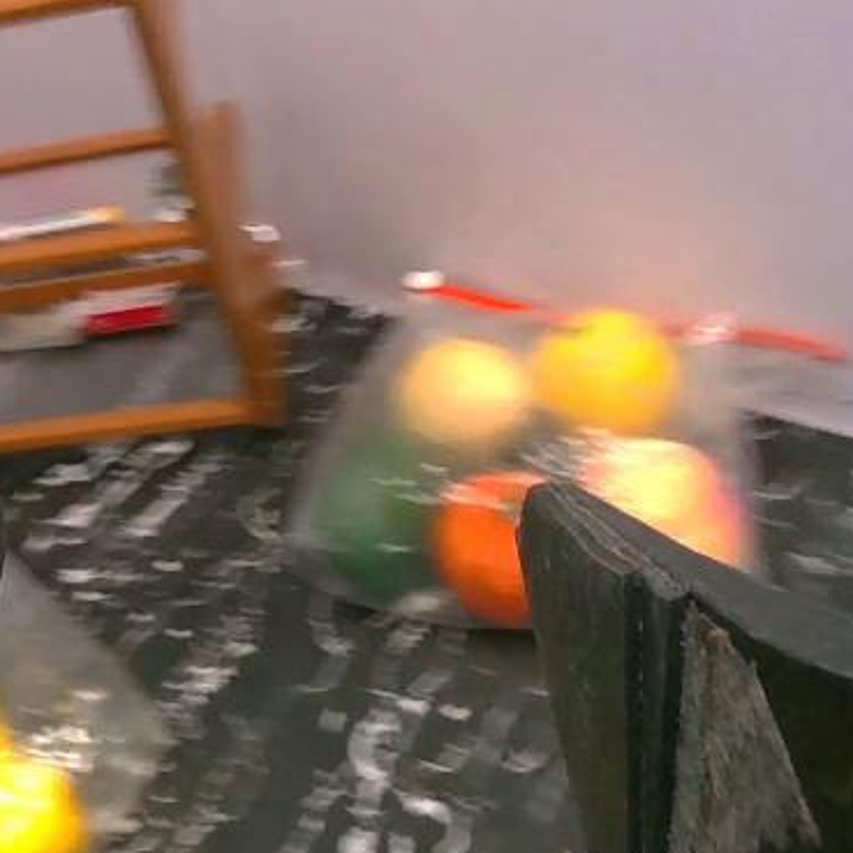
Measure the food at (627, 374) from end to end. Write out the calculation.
True size ~ 7.8 cm
Endpoints: (534, 356), (679, 385)
Size in pixels = sqrt((679 - 534)**2 + (385 - 356)**2) = 148 px
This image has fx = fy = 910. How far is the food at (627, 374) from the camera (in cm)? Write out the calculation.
Distance from the camera = focal length * true size / size in pixels = 910 * 7.8 / 148 = 48.0 cm
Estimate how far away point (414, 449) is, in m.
0.486
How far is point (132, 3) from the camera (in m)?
0.415
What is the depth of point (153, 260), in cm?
74.7
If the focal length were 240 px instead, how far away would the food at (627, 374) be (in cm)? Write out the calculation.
Distance from the camera = focal length * true size / size in pixels = 240 * 7.8 / 148 = 12.6 cm
